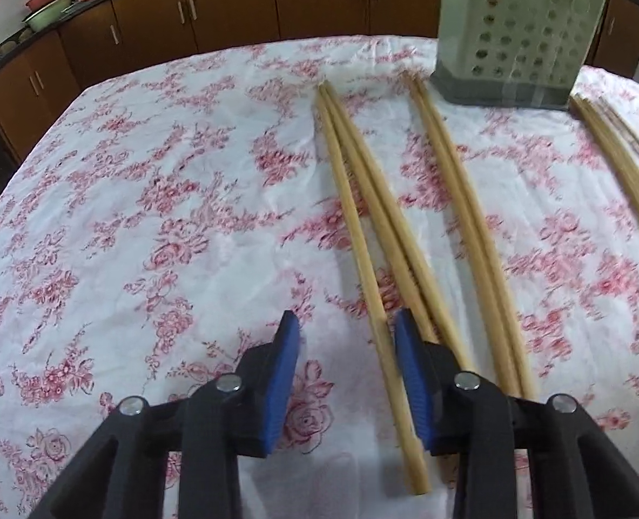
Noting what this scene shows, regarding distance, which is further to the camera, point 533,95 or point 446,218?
point 533,95

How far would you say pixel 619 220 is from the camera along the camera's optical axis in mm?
148

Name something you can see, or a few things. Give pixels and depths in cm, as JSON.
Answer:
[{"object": "pale green perforated utensil holder", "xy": [518, 39], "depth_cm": 17.2}]

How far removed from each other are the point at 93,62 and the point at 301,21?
1.101 meters

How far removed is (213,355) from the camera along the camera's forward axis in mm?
132

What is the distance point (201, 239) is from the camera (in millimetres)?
168

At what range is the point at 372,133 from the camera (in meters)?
0.209

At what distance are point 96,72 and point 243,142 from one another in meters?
1.752

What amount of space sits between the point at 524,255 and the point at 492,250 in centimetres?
2.2

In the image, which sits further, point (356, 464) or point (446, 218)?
point (446, 218)

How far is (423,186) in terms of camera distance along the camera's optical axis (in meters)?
0.176

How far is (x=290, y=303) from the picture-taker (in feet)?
0.470

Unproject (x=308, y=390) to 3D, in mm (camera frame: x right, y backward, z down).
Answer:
(-5, -121, 50)

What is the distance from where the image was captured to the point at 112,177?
0.210 metres

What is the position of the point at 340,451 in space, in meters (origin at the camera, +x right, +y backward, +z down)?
(0.006, -0.106, 0.070)

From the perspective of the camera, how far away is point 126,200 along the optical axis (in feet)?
0.634

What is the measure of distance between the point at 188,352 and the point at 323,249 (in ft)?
0.257

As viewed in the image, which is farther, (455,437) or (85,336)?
(85,336)
